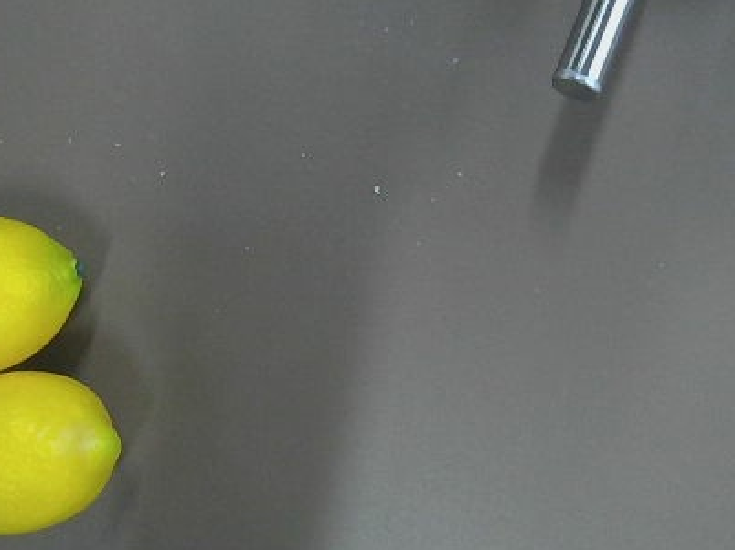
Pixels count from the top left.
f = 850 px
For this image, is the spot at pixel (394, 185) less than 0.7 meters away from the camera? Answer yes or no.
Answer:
Yes
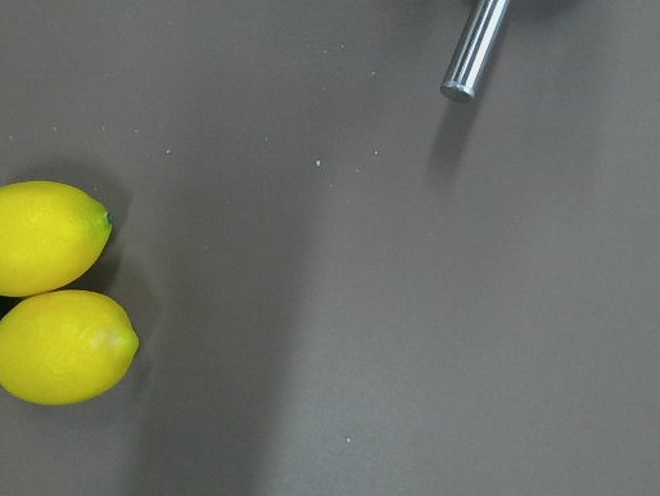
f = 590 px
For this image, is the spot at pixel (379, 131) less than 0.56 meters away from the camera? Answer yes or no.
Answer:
Yes
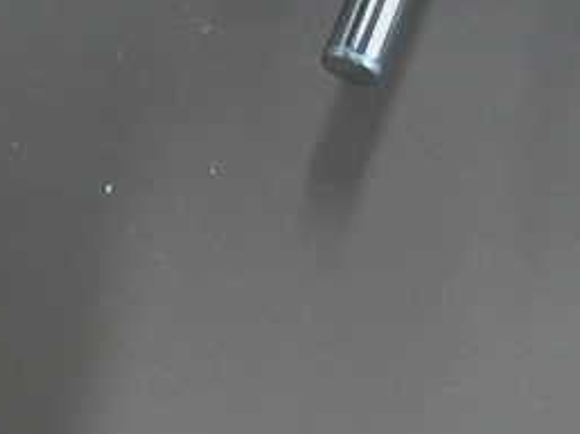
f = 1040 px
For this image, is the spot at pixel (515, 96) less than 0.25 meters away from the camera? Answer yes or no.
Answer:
No
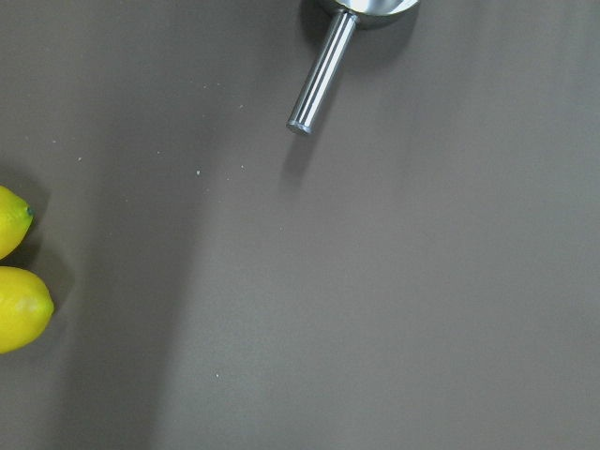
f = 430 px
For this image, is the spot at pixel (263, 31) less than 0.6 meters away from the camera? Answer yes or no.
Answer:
Yes
